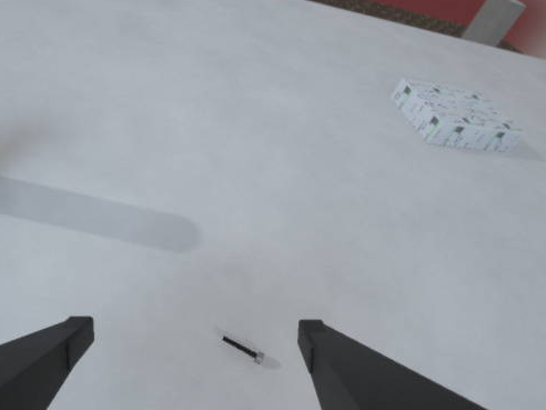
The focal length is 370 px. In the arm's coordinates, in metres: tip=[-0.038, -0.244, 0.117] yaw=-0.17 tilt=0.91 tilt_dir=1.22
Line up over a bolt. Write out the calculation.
Bolt: pixel (246, 350)
Where the gripper would land if lowered straight down: (174, 389)
Gap right in the image ≈ 0.032 m
Gap up in the image ≈ 0.020 m
Image right, in the arm's axes = (cos(yaw), sin(yaw)) = (cos(-0.17), sin(-0.17)) = (0.986, -0.169)
Image up, in the arm's axes = (-sin(yaw), cos(yaw)) = (0.169, 0.986)
Move = gap right × image right + gap up × image up = 0.032 × (0.986, -0.169) + 0.020 × (0.169, 0.986) = (0.035, 0.014) m
Goal = tip + move = (-0.038, -0.244) + (0.035, 0.014) = (-0.003, -0.230) m
Length of the move = √(0.035² + 0.014²) = 0.038 m
Already lined up (within 0.02 m)? 0.038 ≥ 0.02, so no
